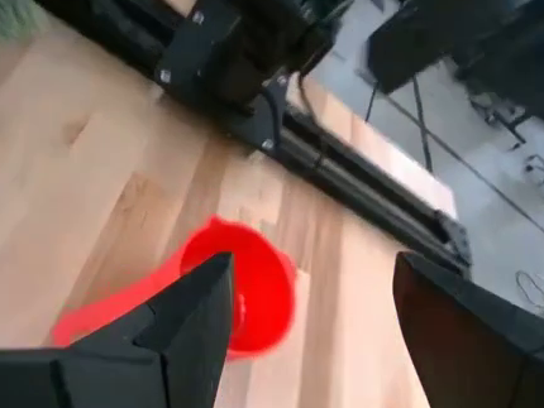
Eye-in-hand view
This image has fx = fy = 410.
[INFO] forward gap from the jaw tips along the approach axis to the red cup at [262, 263] (centimetres): 15.0
[INFO] the red cup at [262, 263] left/right from fingers (centimetres; count left as positive): 1.9
